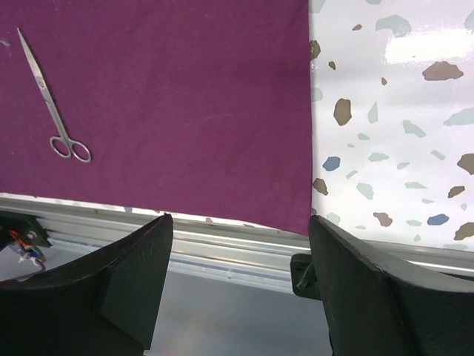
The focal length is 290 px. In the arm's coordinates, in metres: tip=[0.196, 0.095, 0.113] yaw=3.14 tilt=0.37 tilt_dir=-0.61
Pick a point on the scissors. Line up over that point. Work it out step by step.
Scissors: at (63, 137)
Where the gripper would land: (282, 127)
Offset right in the image ≈ -0.235 m
Offset up in the image ≈ -0.048 m
Image right, in the arm's axes = (cos(yaw), sin(yaw)) = (cos(3.14), sin(3.14)) = (-1.000, 0.002)
Image up, in the arm's axes = (-sin(yaw), cos(yaw)) = (-0.002, -1.000)
Move = offset right × image right + offset up × image up = -0.235 × (-1.000, 0.002) + (-0.048) × (-0.002, -1.000) = (0.235, 0.048) m
New position = tip + move = (0.196, 0.095) + (0.235, 0.048) = (0.431, 0.143) m
Length of the move = √(0.235² + 0.048²) = 0.240 m
Already lined up (within 0.02 m)? 0.240 ≥ 0.02, so no
